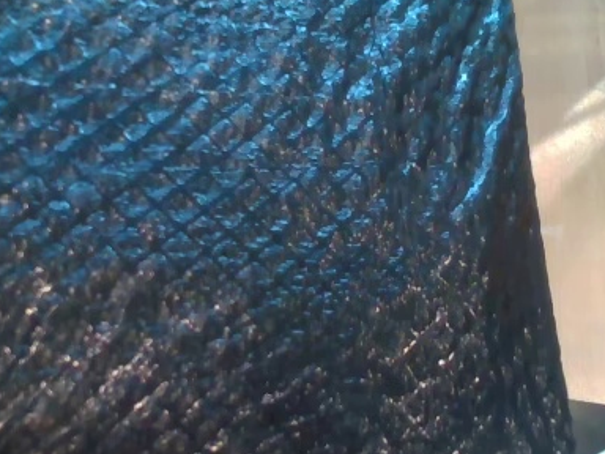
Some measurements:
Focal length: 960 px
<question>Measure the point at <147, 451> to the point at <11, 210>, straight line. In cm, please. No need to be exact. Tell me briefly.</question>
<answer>Estimated: 7 cm.</answer>
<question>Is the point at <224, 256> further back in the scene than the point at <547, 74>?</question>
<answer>No</answer>
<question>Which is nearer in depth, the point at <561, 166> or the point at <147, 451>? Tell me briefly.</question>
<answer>Pretty sure it's the point at <147, 451>.</answer>
